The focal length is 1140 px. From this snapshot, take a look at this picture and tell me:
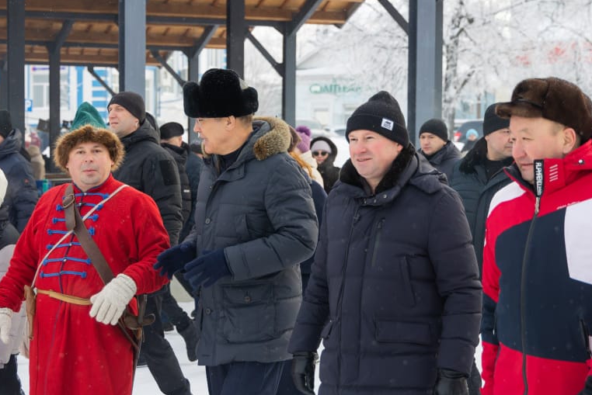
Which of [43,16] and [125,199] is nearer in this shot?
[125,199]

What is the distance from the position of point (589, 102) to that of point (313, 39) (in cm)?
5618

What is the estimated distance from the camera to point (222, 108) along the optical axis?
393 cm

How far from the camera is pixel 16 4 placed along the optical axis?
14.5 m

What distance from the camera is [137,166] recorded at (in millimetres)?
6010

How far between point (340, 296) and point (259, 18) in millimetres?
15807

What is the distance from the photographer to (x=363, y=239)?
3364 millimetres

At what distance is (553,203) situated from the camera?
2.91 metres

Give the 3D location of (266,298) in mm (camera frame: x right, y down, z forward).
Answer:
(-102, 345, 3899)

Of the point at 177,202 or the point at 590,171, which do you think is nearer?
the point at 590,171

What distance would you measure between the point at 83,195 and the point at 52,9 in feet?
48.5

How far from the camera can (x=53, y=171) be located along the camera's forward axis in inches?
709

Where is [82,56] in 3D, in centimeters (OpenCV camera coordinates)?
(-491, -325, 2628)

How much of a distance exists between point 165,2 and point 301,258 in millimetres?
15498

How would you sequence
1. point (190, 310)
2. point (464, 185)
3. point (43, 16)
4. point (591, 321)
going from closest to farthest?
point (591, 321) → point (464, 185) → point (190, 310) → point (43, 16)

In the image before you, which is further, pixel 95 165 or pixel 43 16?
pixel 43 16

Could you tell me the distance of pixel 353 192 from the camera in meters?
3.47

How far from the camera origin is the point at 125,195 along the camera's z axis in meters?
4.08

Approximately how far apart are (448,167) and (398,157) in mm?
2867

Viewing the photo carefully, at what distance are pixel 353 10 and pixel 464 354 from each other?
16.5 metres

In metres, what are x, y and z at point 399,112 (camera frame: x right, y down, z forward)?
(0.31, -0.25, 3.45)

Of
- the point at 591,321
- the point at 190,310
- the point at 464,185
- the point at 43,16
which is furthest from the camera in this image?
the point at 43,16

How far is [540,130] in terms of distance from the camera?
116 inches
